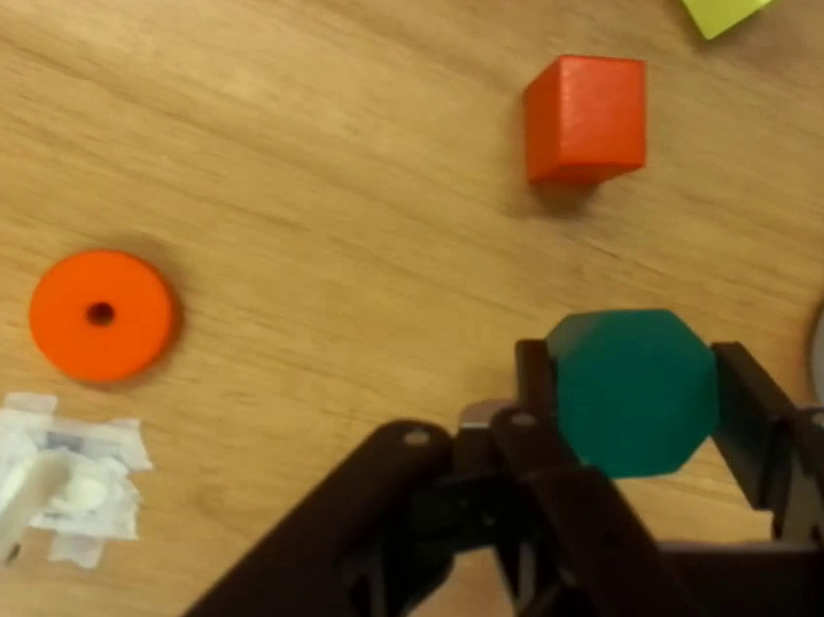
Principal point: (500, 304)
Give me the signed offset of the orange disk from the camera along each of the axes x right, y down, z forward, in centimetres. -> (-11.1, 0.5, 19.8)
